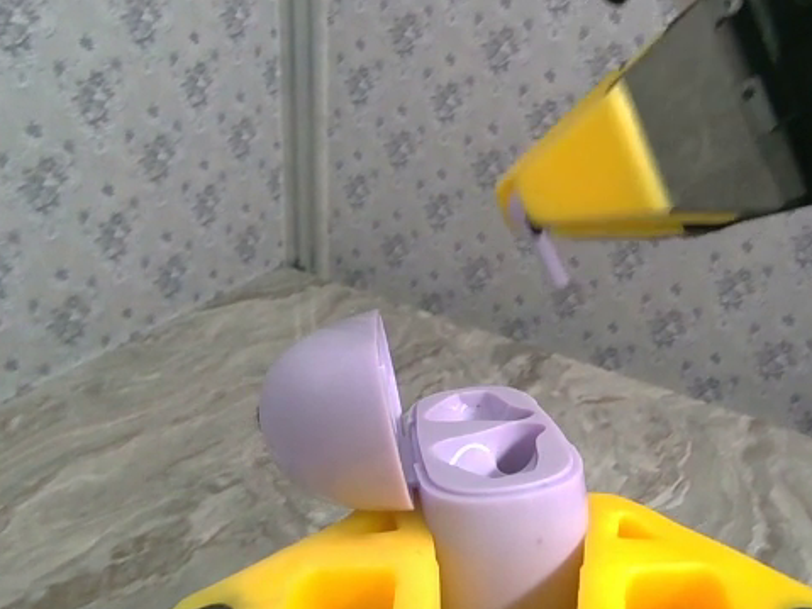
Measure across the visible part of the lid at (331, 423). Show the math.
Real size ≈ 2.2 cm
Endpoints: (320, 329), (341, 504)
Size in pixels = √((341 − 320)² + (504 − 329)²) = 176 px
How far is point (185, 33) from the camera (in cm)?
65.0
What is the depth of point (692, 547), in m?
0.073
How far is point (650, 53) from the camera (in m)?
0.172
